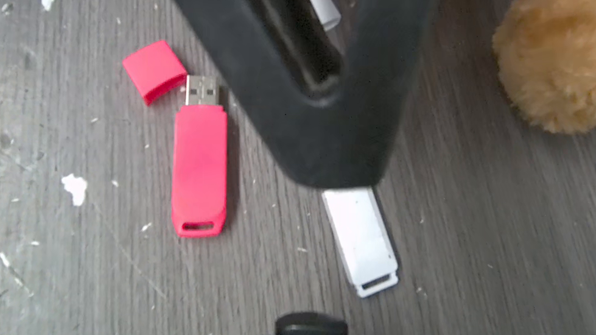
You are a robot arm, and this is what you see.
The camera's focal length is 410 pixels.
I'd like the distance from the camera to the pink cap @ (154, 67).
15.3 cm.
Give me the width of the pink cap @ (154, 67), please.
1.8 cm.
